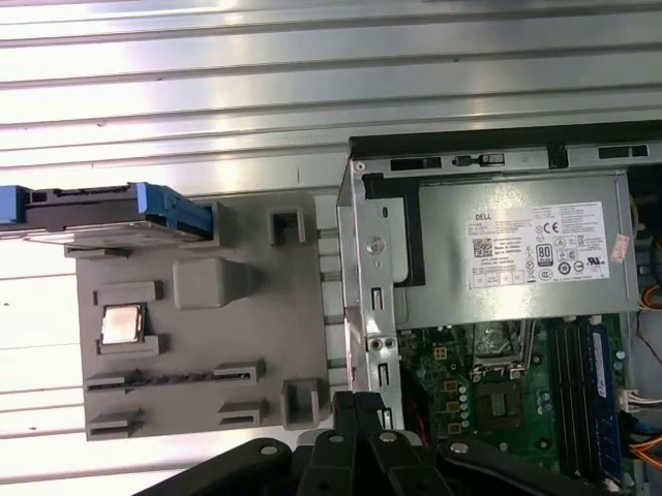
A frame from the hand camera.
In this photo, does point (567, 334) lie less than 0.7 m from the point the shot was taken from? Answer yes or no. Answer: Yes.
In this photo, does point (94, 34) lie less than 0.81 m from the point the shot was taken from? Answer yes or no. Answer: Yes.
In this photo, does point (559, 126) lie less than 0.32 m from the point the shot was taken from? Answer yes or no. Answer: Yes.
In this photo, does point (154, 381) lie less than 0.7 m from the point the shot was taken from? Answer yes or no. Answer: Yes.
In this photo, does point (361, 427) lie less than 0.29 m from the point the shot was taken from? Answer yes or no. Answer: Yes.
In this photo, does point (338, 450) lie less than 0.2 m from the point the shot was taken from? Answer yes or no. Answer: Yes.
